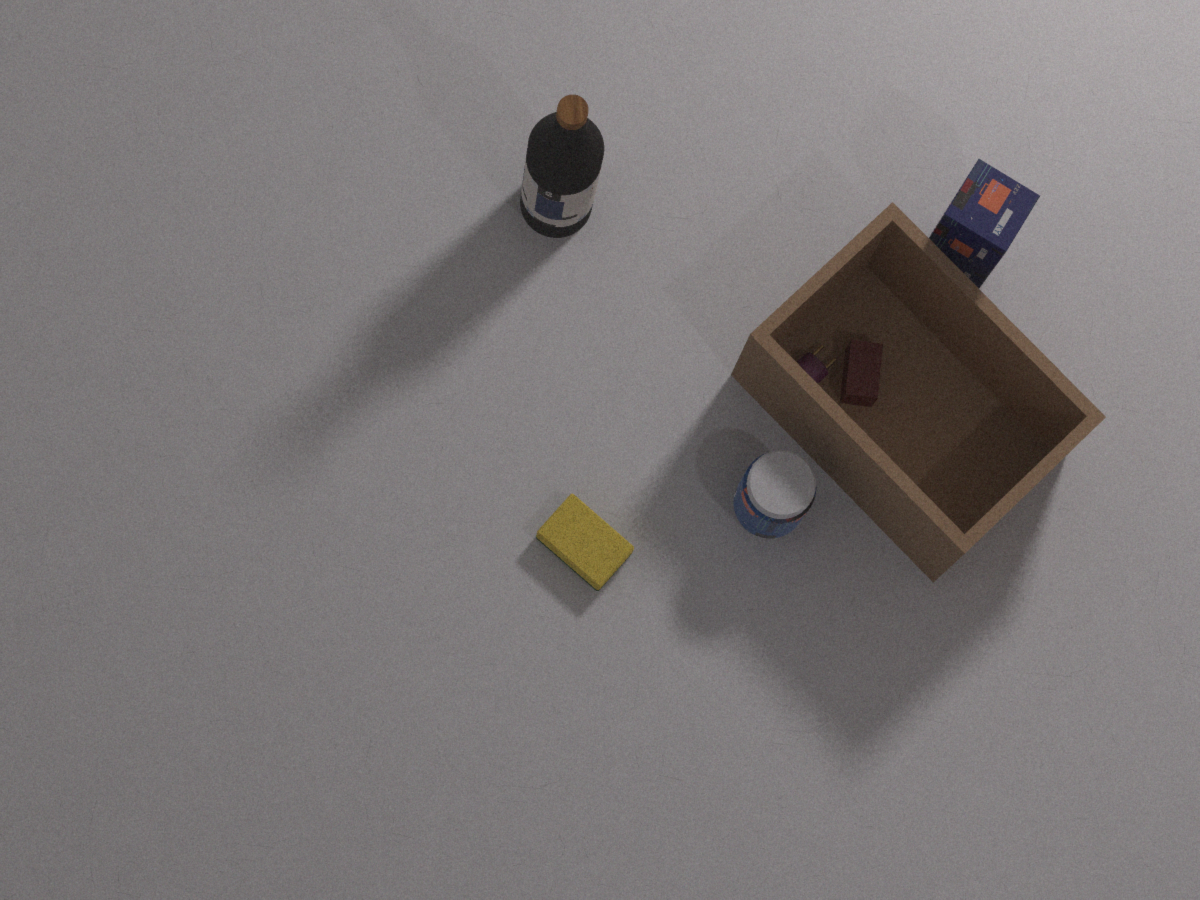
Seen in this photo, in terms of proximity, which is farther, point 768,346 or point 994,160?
point 994,160

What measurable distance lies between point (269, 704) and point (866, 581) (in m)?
0.621

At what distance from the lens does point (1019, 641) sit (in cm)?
294.3

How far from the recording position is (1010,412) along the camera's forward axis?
2.991 metres

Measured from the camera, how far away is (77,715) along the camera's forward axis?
9.391 ft

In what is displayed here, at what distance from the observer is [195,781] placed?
2856 mm

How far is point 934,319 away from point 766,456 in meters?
0.256

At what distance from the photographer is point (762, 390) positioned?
2930mm

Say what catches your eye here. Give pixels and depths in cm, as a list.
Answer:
- jar [775, 494]: 284.6 cm
- bottle [562, 170]: 280.3 cm

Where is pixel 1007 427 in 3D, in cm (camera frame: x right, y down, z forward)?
(42.5, -2.3, 298.7)

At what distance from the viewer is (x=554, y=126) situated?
2.758 meters

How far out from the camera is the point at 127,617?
2.886 m

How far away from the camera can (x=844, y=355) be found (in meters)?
2.992

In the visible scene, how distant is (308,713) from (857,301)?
71.4 cm

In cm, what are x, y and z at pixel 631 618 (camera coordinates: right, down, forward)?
(3.2, 17.2, 292.1)

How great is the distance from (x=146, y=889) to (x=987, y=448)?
96.7 cm
